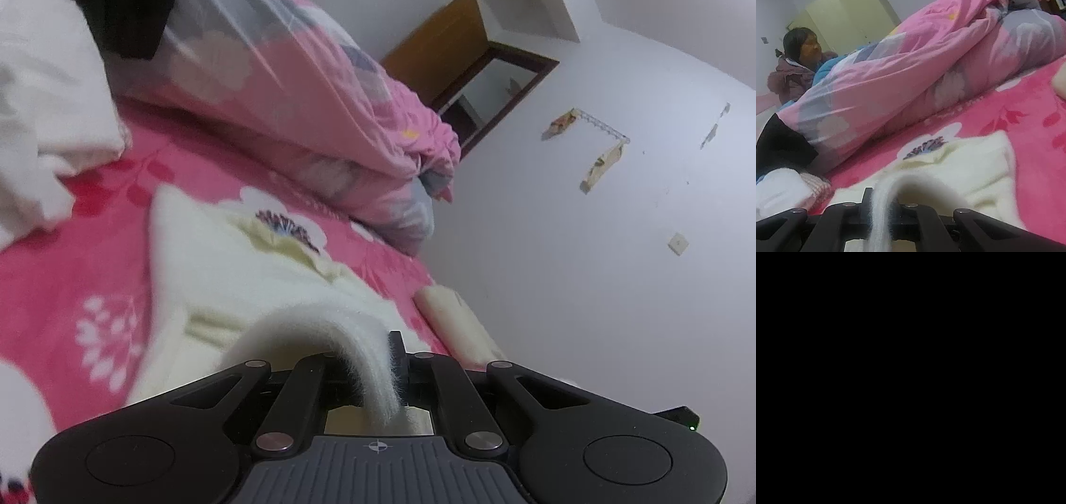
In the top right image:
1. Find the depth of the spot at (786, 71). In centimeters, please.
Approx. 110.2 centimeters.
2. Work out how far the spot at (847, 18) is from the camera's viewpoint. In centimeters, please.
Approx. 216.7 centimeters.
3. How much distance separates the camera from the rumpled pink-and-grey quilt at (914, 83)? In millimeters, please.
Approx. 703 millimeters.
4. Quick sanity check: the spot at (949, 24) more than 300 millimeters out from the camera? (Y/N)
Y.
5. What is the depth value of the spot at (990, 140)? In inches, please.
Approx. 18.2 inches.
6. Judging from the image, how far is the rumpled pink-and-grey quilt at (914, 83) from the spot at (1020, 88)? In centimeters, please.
Approx. 31.3 centimeters.
